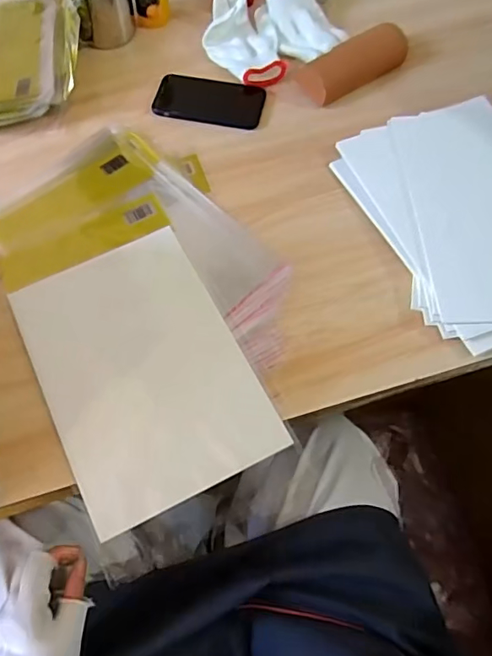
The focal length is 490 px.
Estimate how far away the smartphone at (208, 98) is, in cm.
69.3
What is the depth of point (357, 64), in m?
0.650
